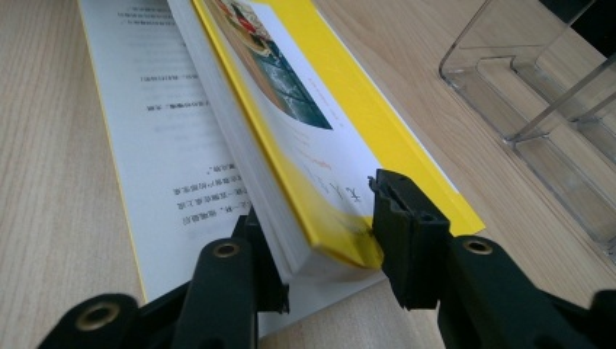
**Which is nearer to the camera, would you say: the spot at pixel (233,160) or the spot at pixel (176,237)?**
spot at pixel (176,237)

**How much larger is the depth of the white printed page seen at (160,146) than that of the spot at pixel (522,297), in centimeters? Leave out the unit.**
8.6

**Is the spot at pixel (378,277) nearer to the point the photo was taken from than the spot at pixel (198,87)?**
yes

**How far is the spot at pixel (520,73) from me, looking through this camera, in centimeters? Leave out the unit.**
29.0

